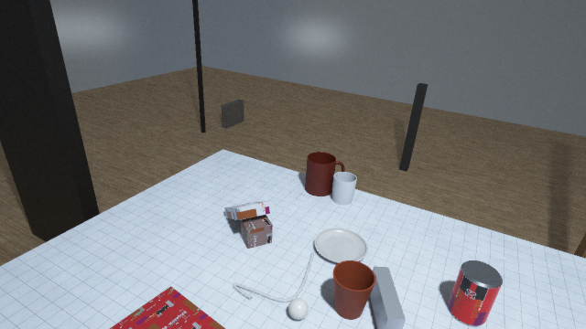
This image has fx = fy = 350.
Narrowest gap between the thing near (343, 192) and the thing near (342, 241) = 14 cm
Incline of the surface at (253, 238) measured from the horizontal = 90°
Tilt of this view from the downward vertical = 63°
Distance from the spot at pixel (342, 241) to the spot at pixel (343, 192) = 18 cm
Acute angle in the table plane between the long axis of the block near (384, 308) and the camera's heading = 1°
